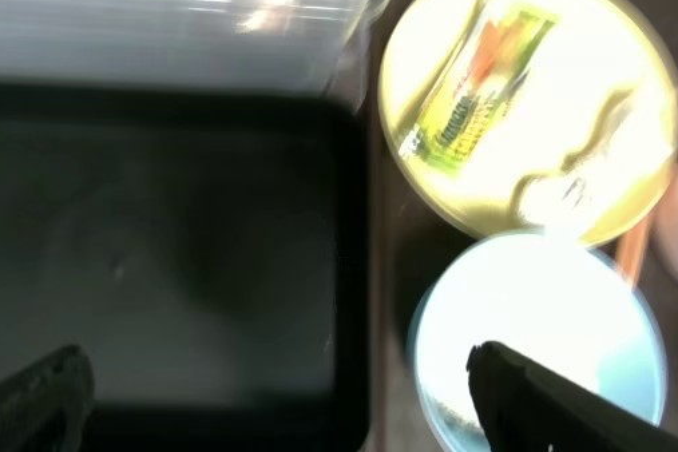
If the wrist turned the camera toward the yellow plate seen at (602, 52), would it be turning right or left? Right
If only the right half of the picture were blacked out, would the yellow plate seen at (602, 52) be mostly blacked out too? Yes
If the black tray seen at (123, 222) had to be moved to sit on the centre marker, should it go right or left? Right
